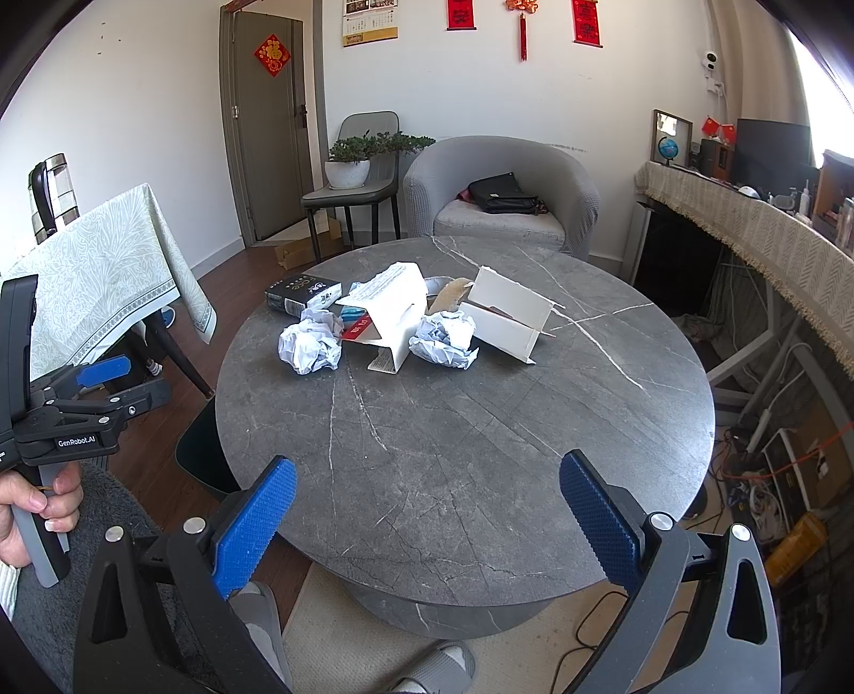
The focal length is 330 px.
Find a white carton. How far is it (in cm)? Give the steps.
Position in the image: (508, 312)
Edges: (492, 344), (522, 285)
Apparent span = sqrt((522 - 492)^2 + (344 - 285)^2) = 66 px
True span: about 5.3 cm
Distance from the camera = focal length * true span / apparent span = 330 * 5.3 / 66 = 26.5 cm
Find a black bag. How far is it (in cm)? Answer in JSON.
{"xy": [499, 194], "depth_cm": 123.7}
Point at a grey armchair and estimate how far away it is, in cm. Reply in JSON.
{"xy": [446, 167], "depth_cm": 121.1}
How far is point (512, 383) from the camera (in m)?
0.24
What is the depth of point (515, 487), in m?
0.17
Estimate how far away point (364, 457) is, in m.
0.19
